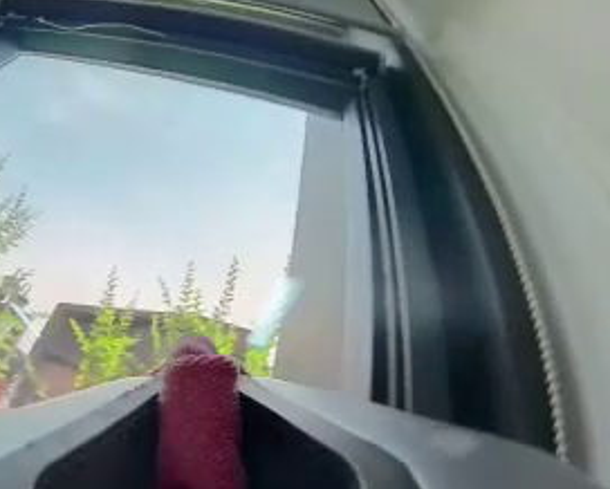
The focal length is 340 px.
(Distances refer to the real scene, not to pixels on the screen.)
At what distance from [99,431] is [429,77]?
1.582 ft

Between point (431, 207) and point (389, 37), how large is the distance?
35.1cm

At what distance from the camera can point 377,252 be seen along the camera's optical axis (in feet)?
0.970

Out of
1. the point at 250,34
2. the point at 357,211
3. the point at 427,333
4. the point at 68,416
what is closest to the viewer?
the point at 68,416

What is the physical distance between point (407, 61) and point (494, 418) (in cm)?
45.4

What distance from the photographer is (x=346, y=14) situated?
0.477 meters

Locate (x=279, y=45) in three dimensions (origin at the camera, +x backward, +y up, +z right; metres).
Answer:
(-0.452, 0.290, -0.026)

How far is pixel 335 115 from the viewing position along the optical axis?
55.2 centimetres

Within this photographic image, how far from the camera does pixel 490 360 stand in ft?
0.650

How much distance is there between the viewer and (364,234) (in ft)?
1.062

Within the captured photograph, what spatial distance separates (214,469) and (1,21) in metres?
0.738

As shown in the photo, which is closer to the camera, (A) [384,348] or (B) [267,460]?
(B) [267,460]

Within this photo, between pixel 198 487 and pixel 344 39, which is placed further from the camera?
pixel 344 39

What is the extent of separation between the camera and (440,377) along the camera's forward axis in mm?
207

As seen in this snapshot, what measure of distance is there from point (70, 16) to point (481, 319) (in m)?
0.660

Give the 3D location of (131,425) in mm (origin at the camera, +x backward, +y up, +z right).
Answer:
(-74, -48, -42)

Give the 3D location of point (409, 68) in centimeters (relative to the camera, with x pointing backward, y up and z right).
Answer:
(-44.8, 23.9, 15.5)

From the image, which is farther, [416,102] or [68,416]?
[416,102]

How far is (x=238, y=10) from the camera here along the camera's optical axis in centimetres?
43.9

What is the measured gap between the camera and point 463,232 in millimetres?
262

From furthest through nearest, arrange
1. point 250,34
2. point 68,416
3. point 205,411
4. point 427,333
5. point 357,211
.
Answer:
point 250,34, point 357,211, point 427,333, point 205,411, point 68,416

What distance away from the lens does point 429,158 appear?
0.331 meters

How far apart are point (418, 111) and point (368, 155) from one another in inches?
3.16
